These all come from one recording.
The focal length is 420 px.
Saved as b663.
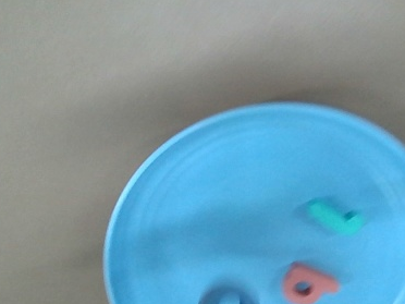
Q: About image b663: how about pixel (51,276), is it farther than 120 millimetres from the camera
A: Yes
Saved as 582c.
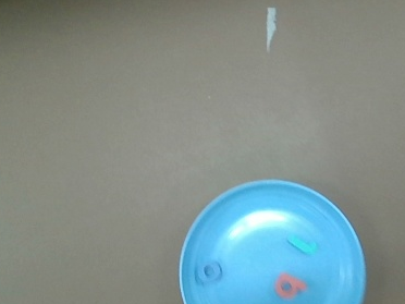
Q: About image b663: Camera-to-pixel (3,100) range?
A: Roughly 248 millimetres
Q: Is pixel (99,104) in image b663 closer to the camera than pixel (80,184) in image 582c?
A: Yes
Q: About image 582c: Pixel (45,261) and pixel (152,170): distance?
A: Roughly 159 millimetres
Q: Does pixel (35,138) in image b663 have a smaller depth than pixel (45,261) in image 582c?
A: Yes
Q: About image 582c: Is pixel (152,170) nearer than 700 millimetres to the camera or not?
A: Yes
